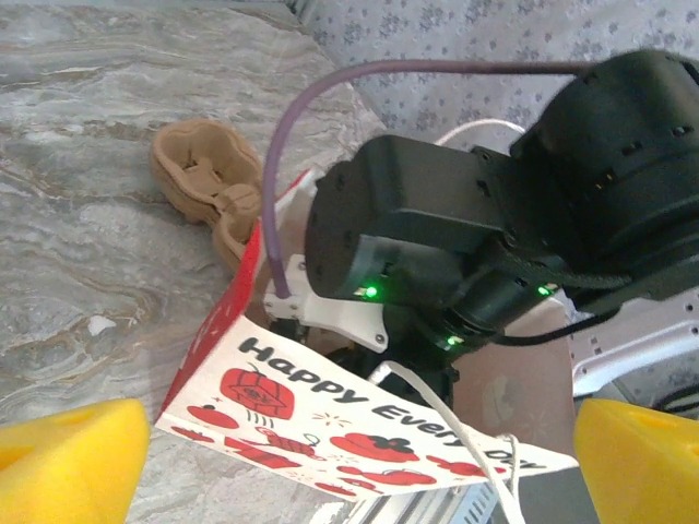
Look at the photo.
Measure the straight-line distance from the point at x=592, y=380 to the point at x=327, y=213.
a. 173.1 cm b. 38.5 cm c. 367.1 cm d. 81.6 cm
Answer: b
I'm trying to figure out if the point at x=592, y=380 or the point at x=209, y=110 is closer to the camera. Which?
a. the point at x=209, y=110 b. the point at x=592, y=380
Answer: b
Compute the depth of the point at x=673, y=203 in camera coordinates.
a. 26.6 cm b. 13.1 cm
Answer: b
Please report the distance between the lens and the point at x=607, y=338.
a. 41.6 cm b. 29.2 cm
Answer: a
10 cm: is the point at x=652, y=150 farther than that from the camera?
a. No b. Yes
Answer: b
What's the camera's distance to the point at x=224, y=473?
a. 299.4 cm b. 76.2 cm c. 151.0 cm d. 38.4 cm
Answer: d
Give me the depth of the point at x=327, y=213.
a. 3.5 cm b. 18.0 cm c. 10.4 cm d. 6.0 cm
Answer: b
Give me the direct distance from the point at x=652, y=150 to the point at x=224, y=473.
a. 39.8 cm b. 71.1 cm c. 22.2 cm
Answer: a
